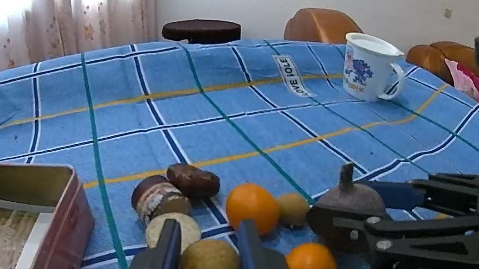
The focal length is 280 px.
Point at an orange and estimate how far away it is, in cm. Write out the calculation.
Position in the image: (249, 200)
Edges: (225, 204), (279, 213)
Size in the image = √((279 - 225)² + (213 - 204)²) = 55 px
Physical size ≈ 3.8 cm
Distance = focal length × physical size / size in the image = 280 × 3.8 / 55 = 19.3 cm
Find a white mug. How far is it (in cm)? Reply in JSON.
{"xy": [370, 60], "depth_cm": 37.4}
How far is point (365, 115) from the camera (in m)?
0.365
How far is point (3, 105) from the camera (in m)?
0.321
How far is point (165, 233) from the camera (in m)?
0.108
